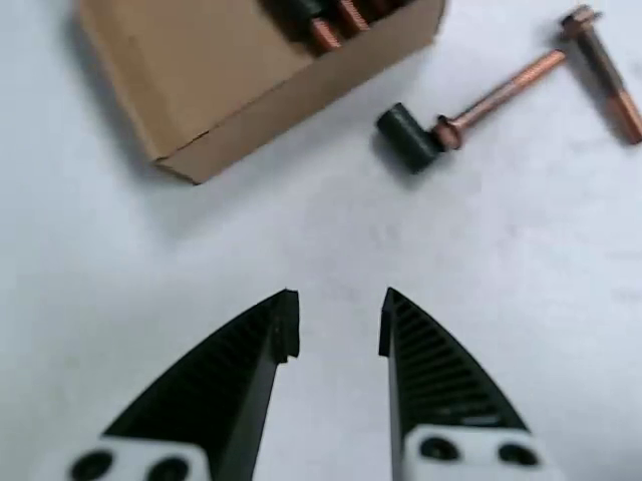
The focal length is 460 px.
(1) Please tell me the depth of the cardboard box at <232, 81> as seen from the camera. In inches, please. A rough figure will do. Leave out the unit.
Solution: 9
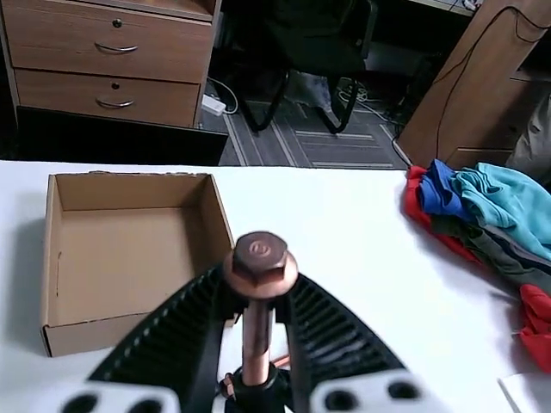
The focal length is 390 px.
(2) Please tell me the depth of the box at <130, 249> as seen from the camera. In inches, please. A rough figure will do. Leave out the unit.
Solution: 14
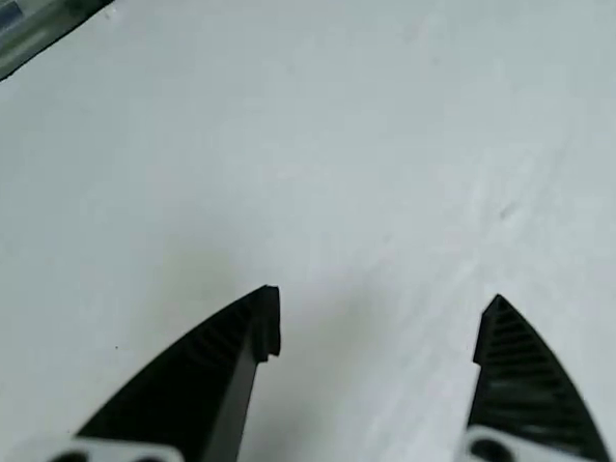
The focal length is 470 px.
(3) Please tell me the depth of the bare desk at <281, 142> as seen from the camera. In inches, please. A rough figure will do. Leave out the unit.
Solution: 10
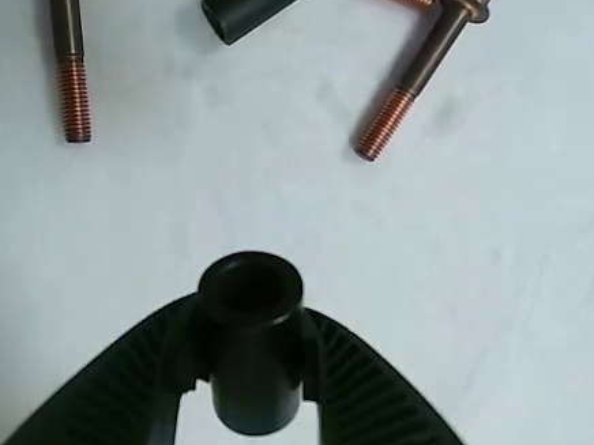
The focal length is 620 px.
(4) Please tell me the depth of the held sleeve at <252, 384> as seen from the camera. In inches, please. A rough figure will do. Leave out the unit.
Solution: 5
